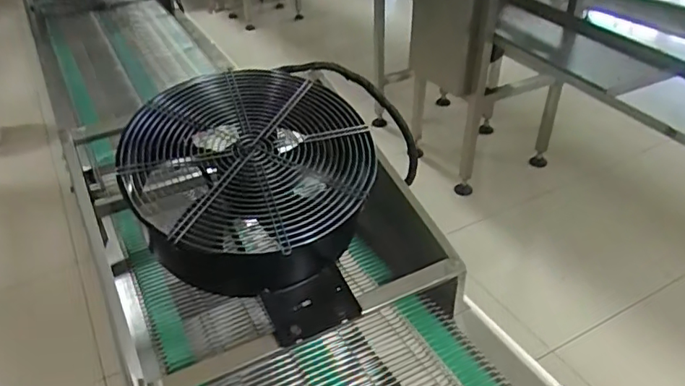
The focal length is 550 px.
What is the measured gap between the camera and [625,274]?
207.0 centimetres

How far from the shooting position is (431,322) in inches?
31.94

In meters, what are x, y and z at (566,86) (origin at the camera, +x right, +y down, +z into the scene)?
(0.961, -0.458, 2.378)

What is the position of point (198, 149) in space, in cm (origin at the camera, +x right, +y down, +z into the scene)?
(-21.4, -6.5, 82.2)

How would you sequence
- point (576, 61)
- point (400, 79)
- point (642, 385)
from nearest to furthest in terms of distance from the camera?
point (642, 385), point (576, 61), point (400, 79)

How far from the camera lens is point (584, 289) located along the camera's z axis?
1.976 meters

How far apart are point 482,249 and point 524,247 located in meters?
0.187

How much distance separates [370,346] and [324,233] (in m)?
0.209

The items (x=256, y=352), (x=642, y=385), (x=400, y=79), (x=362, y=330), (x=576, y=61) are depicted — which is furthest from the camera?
(x=400, y=79)

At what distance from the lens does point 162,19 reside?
203.3 centimetres

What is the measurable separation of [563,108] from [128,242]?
2.013 metres

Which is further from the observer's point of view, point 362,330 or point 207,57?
point 207,57

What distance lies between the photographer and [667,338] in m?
1.810

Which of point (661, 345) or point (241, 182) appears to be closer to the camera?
point (241, 182)

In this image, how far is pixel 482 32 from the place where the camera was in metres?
2.111

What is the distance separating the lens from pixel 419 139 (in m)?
2.869

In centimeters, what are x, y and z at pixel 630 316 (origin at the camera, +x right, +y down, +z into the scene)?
(96.9, 41.7, 186.4)

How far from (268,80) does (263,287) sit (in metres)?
0.336

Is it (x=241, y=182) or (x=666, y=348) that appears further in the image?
(x=666, y=348)

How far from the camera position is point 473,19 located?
2124mm

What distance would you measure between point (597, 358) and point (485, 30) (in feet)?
4.021

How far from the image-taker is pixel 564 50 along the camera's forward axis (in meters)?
2.195

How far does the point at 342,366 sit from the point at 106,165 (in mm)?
762
